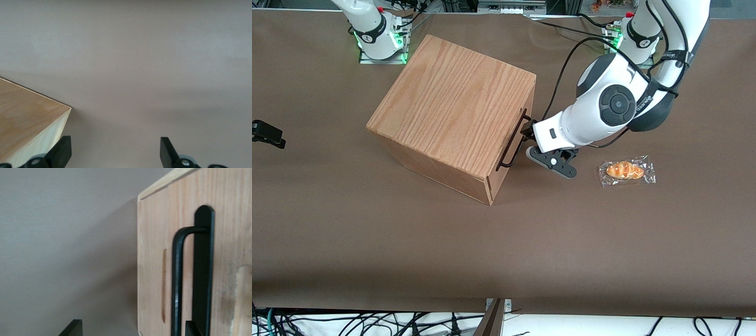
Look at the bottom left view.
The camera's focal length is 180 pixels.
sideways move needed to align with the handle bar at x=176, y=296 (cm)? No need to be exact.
The side-to-side move that centers the gripper on the handle bar at x=176, y=296 is 4 cm right.
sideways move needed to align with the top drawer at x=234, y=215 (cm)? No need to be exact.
The side-to-side move that centers the gripper on the top drawer at x=234, y=215 is 9 cm right.
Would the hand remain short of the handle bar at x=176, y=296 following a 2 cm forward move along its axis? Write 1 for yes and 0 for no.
0
